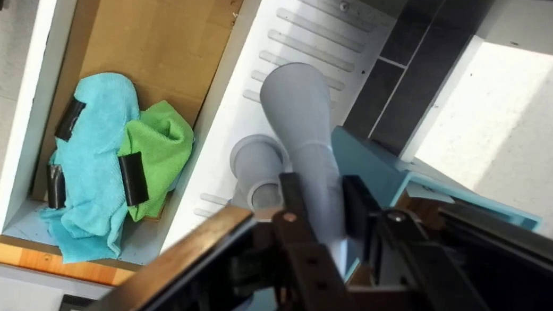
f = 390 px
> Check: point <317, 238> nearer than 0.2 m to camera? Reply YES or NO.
YES
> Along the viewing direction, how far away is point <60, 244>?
In this image, the depth of point <60, 244> is roughly 0.375 m.
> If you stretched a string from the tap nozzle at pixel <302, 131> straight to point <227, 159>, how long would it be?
The Euclidean distance from the tap nozzle at pixel <302, 131> to point <227, 159> measures 0.197 m.
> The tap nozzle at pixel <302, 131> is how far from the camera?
The scene depth at the tap nozzle at pixel <302, 131> is 0.181 m.
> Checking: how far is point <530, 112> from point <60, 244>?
The segment joining point <530, 112> and point <60, 244> has a length of 1.277 m.
